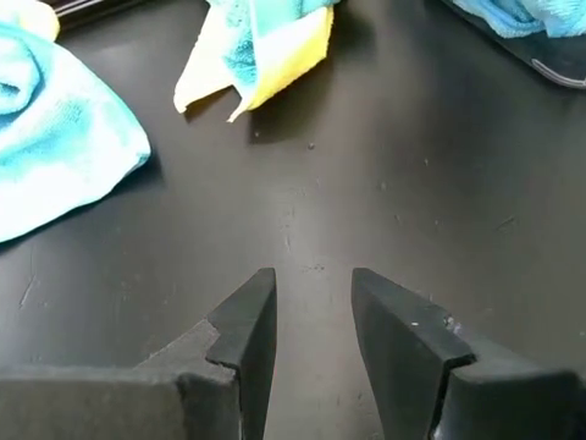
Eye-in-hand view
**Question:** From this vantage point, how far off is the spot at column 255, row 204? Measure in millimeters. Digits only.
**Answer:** 258

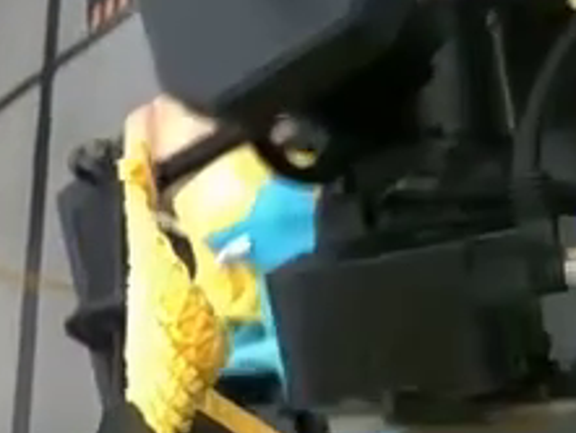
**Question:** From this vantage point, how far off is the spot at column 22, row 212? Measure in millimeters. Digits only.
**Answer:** 2665

